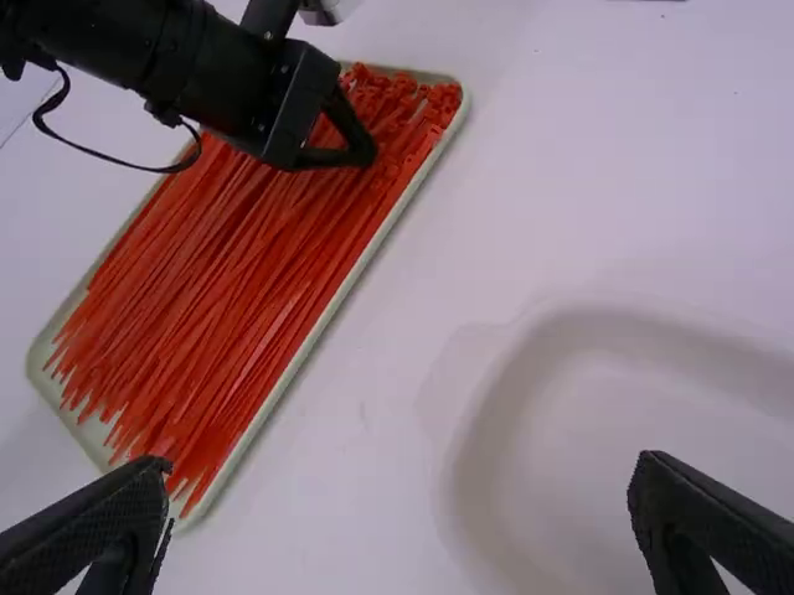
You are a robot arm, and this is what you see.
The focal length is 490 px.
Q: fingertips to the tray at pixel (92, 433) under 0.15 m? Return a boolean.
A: false
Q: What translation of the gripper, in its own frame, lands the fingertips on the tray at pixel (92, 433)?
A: left 0.233 m; down 0.174 m; forward 0.213 m
